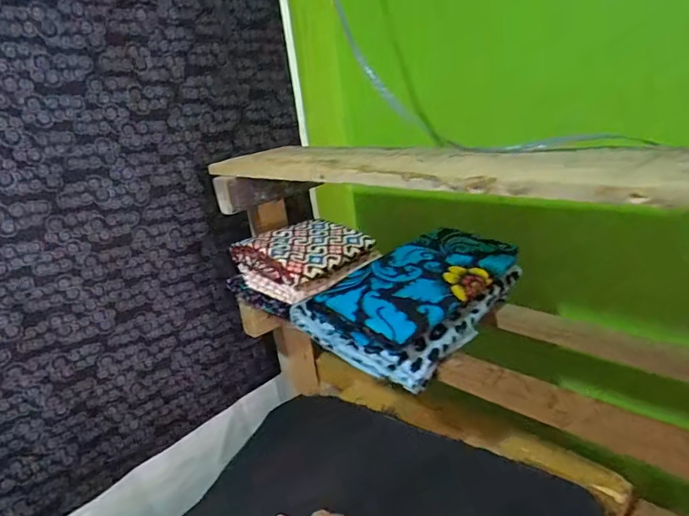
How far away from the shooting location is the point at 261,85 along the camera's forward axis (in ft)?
2.672

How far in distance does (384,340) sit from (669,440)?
0.264 metres

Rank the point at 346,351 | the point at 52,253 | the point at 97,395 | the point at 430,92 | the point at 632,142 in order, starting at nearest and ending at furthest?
the point at 632,142, the point at 346,351, the point at 52,253, the point at 97,395, the point at 430,92

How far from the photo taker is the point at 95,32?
0.625 metres

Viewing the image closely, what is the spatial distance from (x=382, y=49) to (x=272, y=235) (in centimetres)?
43.1

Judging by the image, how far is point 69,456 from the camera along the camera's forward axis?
0.677 metres

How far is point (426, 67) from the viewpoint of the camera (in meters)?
0.820

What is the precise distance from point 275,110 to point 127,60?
263 mm

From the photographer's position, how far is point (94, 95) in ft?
2.094

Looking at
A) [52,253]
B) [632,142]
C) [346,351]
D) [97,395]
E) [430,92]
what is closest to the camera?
[632,142]

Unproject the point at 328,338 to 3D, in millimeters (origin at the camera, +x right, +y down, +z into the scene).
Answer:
(-20, 100, 574)

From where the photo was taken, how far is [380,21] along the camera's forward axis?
0.853m

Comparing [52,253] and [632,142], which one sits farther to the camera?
[52,253]

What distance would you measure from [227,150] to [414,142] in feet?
1.140

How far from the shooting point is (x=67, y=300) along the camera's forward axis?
0.649m

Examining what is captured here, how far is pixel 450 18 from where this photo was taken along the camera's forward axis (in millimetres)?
747

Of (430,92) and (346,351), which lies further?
(430,92)

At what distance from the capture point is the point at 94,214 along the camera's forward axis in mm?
662

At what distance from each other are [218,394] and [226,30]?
2.105 feet

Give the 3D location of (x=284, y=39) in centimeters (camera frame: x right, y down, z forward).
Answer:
(-10.9, -39.8, 84.1)

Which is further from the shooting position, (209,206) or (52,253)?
(209,206)

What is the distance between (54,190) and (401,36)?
61.9 cm

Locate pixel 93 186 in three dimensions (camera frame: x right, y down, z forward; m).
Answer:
(-0.357, -0.102, 0.656)
